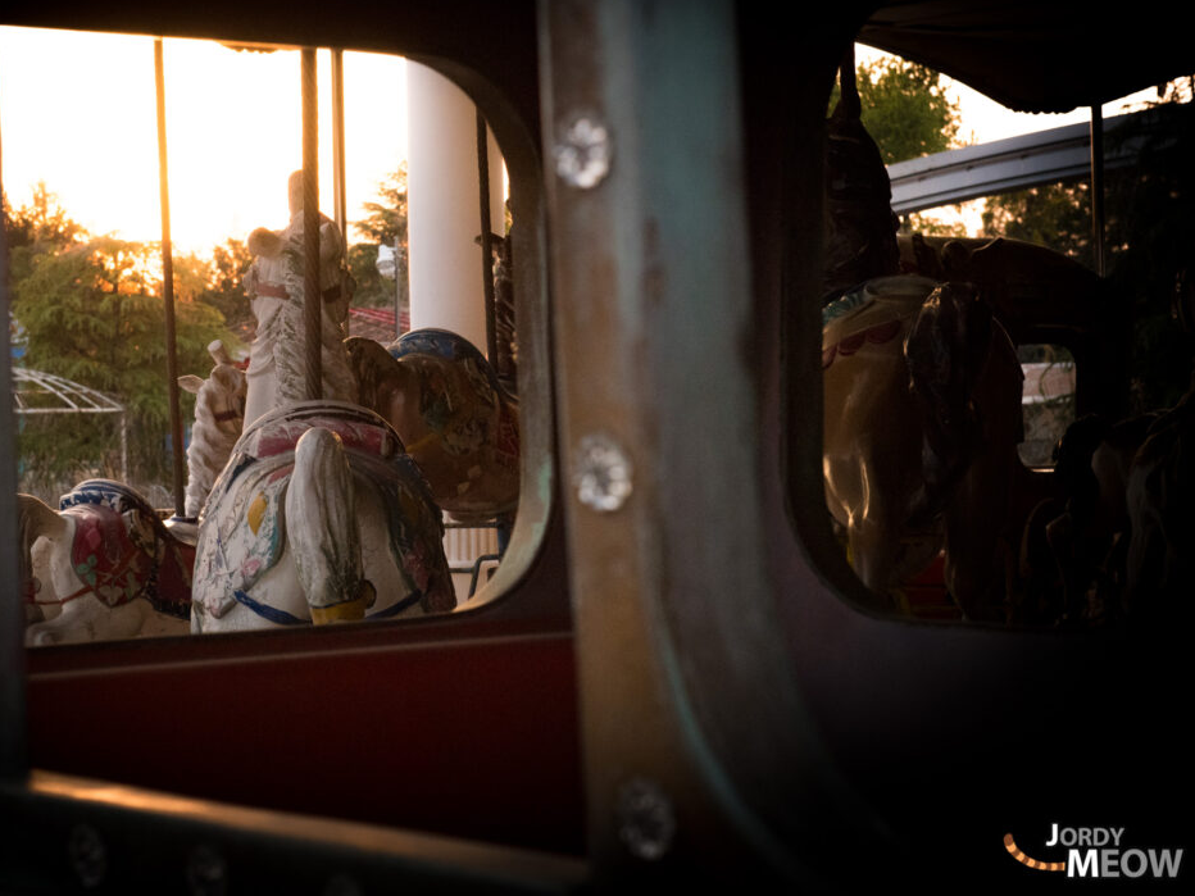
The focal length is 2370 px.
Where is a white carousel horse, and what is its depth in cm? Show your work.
Pixel: (313, 480)
Edge pixels: (291, 178), (328, 621)
Size in the image = sqrt((328 - 291)**2 + (621 - 178)**2) = 445 px
Real size ~ 90.2 cm
Depth = focal length * real size / size in the image = 2370 * 90.2 / 445 = 480.4 cm
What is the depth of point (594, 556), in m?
2.576
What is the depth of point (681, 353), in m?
2.566
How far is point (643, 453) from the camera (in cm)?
256.2
